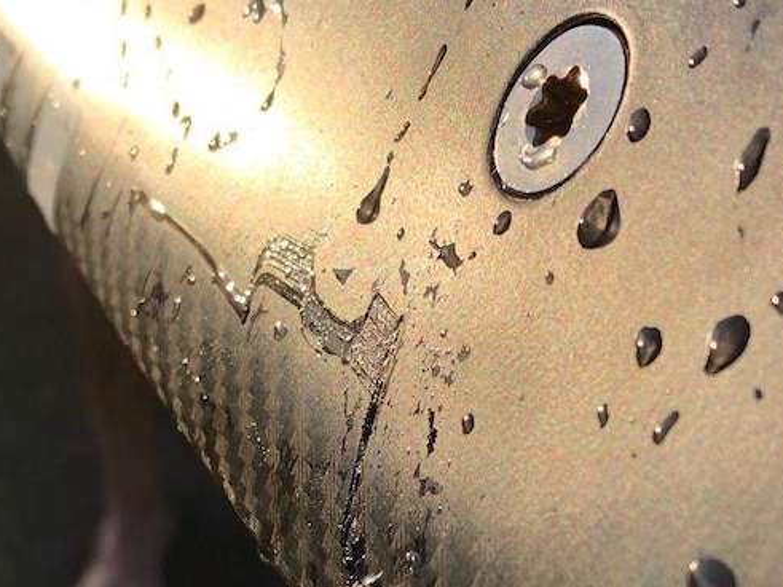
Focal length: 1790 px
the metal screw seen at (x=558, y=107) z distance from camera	11 centimeters
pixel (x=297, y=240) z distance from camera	12 centimeters
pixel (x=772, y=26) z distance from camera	10 centimeters
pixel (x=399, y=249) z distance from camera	11 centimeters
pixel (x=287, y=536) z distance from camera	12 centimeters
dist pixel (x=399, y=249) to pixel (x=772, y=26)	3 centimeters
